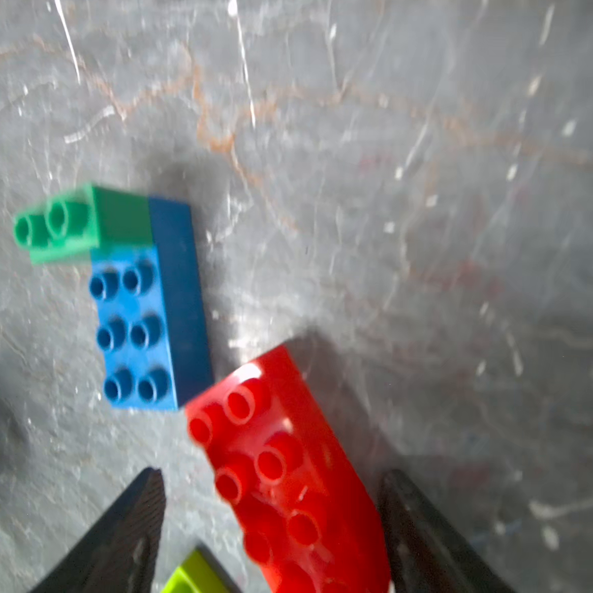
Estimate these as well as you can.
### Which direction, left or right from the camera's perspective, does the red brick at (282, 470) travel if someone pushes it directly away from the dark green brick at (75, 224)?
right

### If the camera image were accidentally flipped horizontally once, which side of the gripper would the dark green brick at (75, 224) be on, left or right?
right

